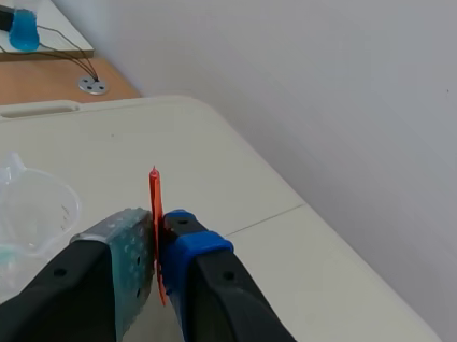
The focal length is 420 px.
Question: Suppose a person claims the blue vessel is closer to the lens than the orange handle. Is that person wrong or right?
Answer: Wrong

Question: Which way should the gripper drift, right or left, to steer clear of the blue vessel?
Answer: Right

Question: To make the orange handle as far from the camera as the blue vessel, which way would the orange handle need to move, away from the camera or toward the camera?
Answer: Away from the camera

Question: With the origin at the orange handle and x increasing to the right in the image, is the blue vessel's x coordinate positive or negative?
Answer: Negative

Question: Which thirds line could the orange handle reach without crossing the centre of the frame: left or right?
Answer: Left

